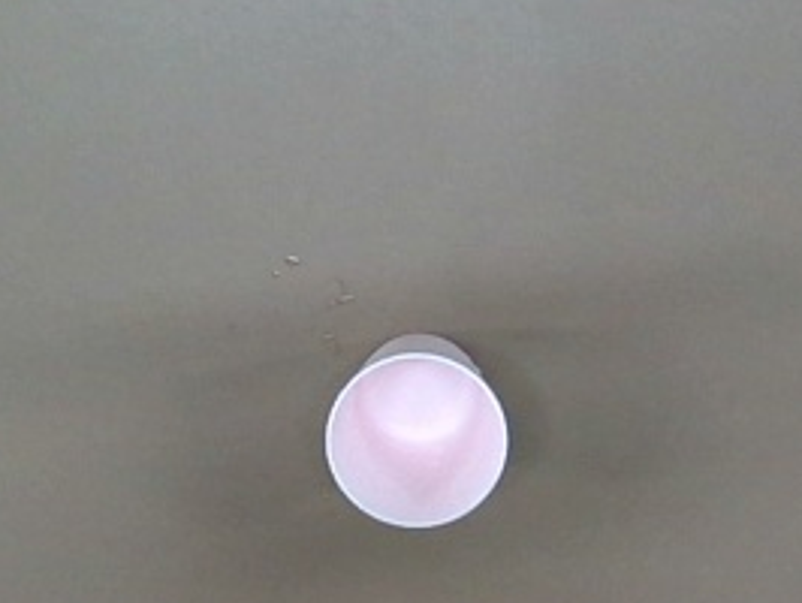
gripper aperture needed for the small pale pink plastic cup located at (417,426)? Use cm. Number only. 7.8
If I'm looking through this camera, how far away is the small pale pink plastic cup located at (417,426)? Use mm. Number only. 537
